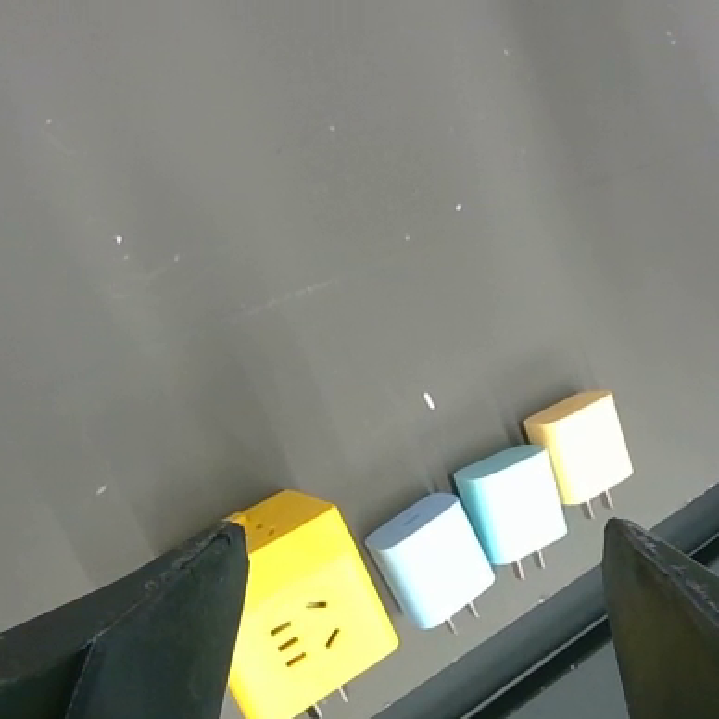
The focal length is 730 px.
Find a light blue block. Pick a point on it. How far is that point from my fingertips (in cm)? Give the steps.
Where the fingertips would meet: pixel (421, 539), depth ~ 14.9 cm
Light blue block: pixel (427, 551), depth ~ 30.2 cm
Forward = object depth - fingertip depth = 30.2 - 14.9 = 15.3 cm
Right of the fingertips ~ 0.3 cm
Down from the fingertips ~ 2.5 cm
Distance = sqrt(forward**2 + right**2 + down**2) = sqrt(15.3**2 + 0.3**2 + 2.5**2) = 15.5 cm
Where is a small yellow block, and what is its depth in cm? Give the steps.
Position in the image: (579, 430)
Opposite edges: (562, 401), (607, 490)
Apparent size = sqrt((607 - 562)**2 + (490 - 401)**2) = 100 px
Physical size ~ 4.8 cm
Depth = focal length * physical size / apparent size = 730 * 4.8 / 100 = 35.0 cm
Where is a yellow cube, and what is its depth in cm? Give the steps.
Position in the image: (315, 629)
Opposite edges: (241, 514), (330, 691)
Apparent size = sqrt((330 - 241)**2 + (691 - 514)**2) = 198 px
Physical size ~ 7.3 cm
Depth = focal length * physical size / apparent size = 730 * 7.3 / 198 = 26.9 cm
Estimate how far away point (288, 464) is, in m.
0.30
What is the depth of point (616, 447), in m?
0.35
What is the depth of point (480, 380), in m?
0.34
